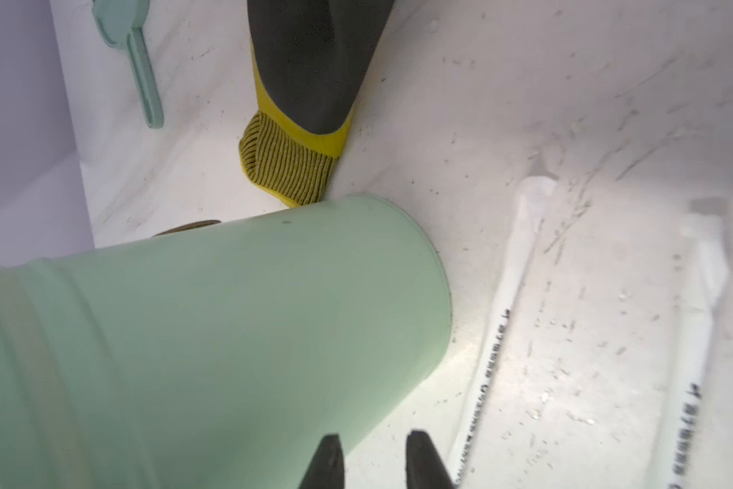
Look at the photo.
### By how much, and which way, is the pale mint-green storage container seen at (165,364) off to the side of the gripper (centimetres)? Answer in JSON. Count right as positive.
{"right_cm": -5.1}

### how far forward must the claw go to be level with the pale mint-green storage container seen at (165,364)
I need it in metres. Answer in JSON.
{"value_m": 0.008}

